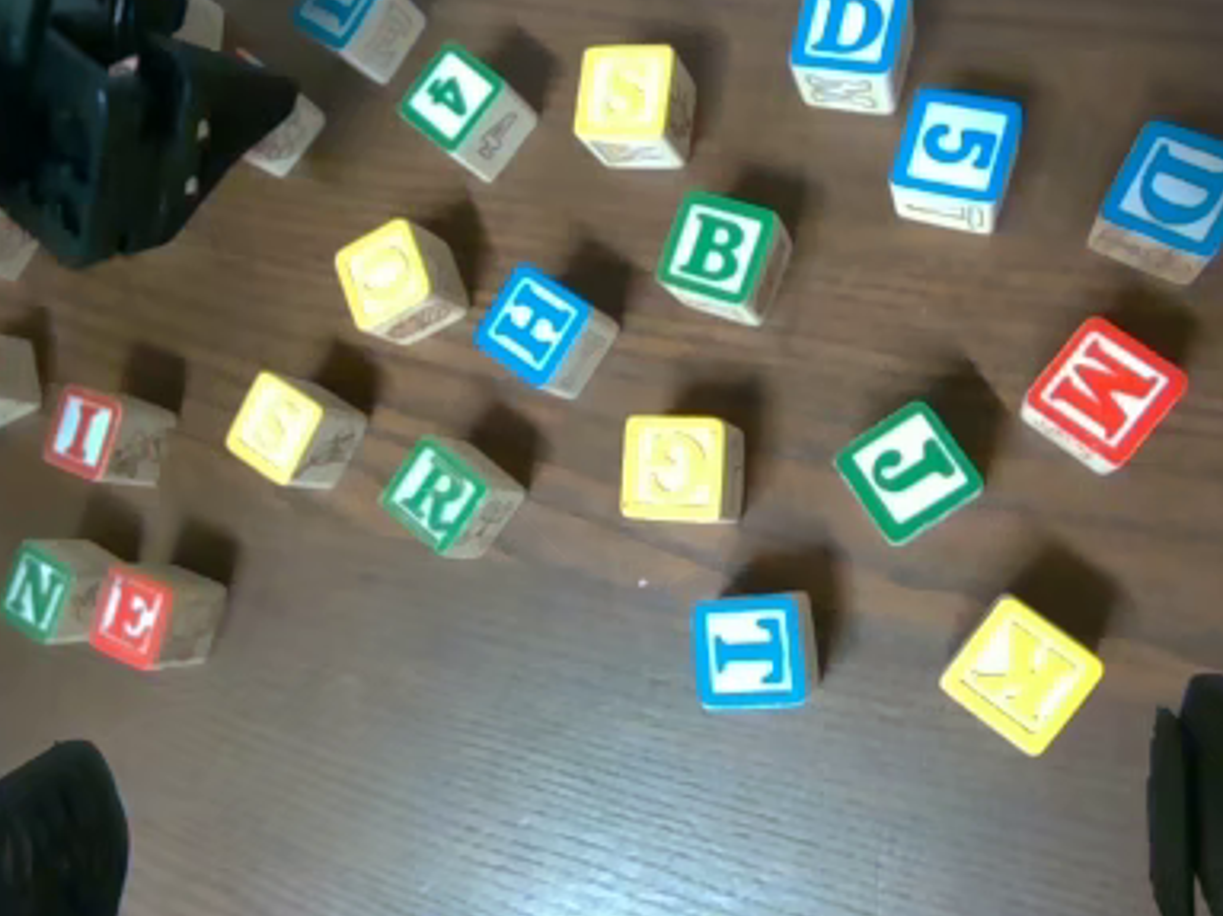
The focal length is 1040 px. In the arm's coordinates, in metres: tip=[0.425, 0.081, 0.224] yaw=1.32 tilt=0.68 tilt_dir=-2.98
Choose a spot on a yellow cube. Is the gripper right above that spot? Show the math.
Yellow cube: pixel (1020, 678)
Going straight down, the gripper lands at: (851, 669)
Gap right in the image ≈ 0.045 m
Gap up in the image ≈ 0.000 m
Image right, in the arm's axes = (cos(yaw), sin(yaw)) = (cos(1.32), sin(1.32)) = (0.248, 0.969)
Image up, in the arm's axes = (-sin(yaw), cos(yaw)) = (-0.969, 0.248)
Move = gap right * image right + gap up * image up = 0.045 * (0.248, 0.969) + 0.000 * (-0.969, 0.248) = (0.011, 0.044) m
Target = tip + move = (0.425, 0.081) + (0.011, 0.044) = (0.436, 0.125) m
Length of the move = sqrt(0.011^2 + 0.044^2) = 0.045 m
Lined up (within 0.02 m)? 0.045 >= 0.02, so no
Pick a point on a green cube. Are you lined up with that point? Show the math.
Green cube: pixel (914, 480)
Going straight down, the gripper lands at: (851, 669)
Gap right in the image ≈ 0.022 m
Gap up in the image ≈ 0.052 m
Image right, in the arm's axes = (cos(yaw), sin(yaw)) = (cos(1.32), sin(1.32)) = (0.248, 0.969)
Image up, in the arm's axes = (-sin(yaw), cos(yaw)) = (-0.969, 0.248)
Move = gap right * image right + gap up * image up = 0.022 * (0.248, 0.969) + 0.052 * (-0.969, 0.248) = (-0.045, 0.034) m
Target = tip + move = (0.425, 0.081) + (-0.045, 0.034) = (0.380, 0.115) m
Length of the move = sqrt((-0.045)^2 + 0.034^2) = 0.056 m
Lined up (within 0.02 m)? 0.056 >= 0.02, so no
